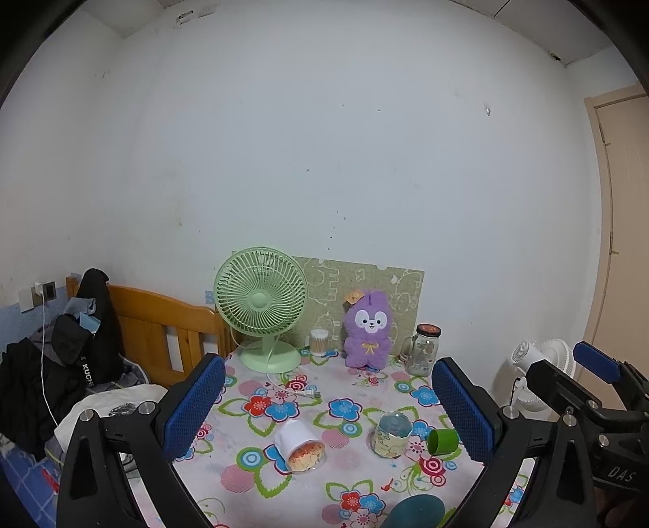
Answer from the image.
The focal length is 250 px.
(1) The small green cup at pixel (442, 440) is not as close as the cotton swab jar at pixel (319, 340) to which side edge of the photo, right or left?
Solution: left
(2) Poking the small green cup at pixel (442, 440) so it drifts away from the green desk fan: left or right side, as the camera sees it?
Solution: left
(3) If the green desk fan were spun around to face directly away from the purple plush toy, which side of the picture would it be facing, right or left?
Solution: left
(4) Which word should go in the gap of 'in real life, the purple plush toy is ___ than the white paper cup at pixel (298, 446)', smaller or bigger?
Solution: bigger
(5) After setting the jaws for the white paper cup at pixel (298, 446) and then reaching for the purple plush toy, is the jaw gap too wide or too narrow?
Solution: too narrow
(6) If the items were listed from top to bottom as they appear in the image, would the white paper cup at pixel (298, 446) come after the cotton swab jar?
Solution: yes
